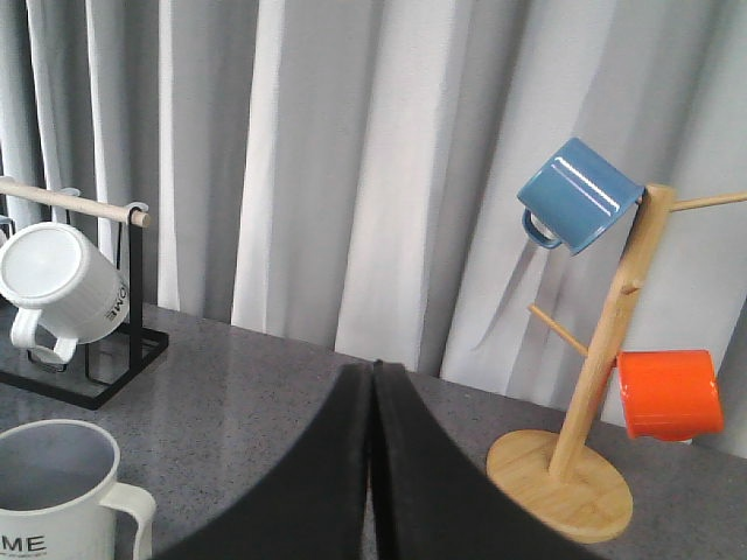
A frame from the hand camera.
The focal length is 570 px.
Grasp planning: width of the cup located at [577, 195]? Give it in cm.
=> 6.6cm
